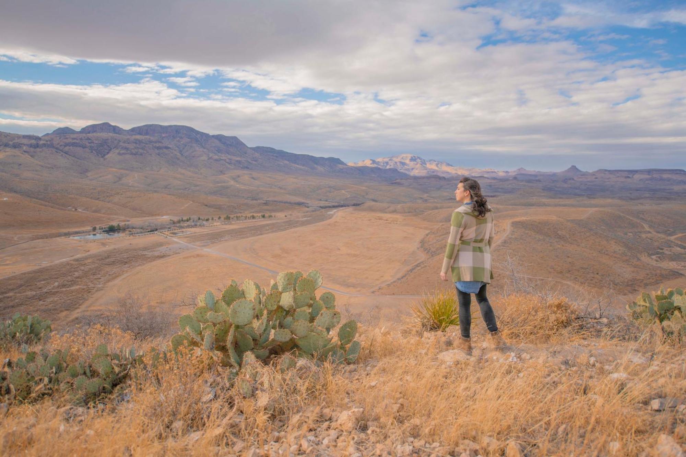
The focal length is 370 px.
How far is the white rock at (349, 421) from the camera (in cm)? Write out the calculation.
Opposite edges: (336, 419), (362, 419)
Real size: about 20.0 cm
Size in the image = 362 - 336 = 26 px
Depth = focal length * real size / size in the image = 370 * 20.0 / 26 = 284.6 cm
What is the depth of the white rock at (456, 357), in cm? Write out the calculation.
Opposite edges: (437, 358), (466, 353)
Real size: about 33.4 cm
Size in the image = sqrt((466 - 437)^2 + (358 - 353)^2) = 29 px
Depth = focal length * real size / size in the image = 370 * 33.4 / 29 = 426.1 cm
